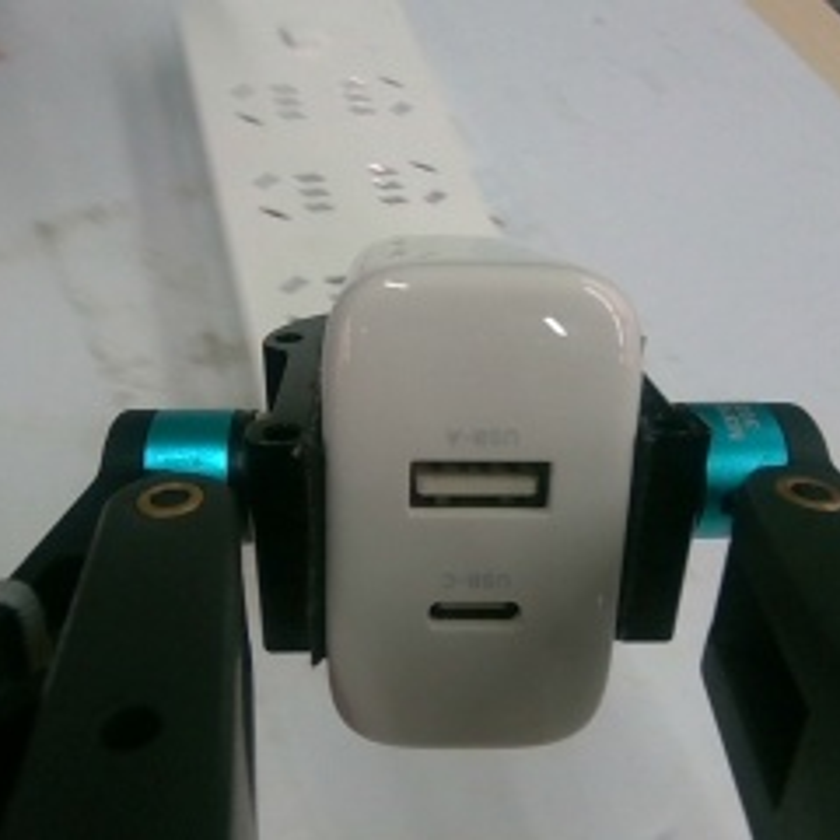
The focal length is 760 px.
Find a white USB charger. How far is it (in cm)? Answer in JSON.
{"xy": [481, 502], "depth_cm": 8.8}
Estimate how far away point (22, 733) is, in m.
0.062
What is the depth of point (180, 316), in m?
0.247
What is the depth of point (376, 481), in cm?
8.7
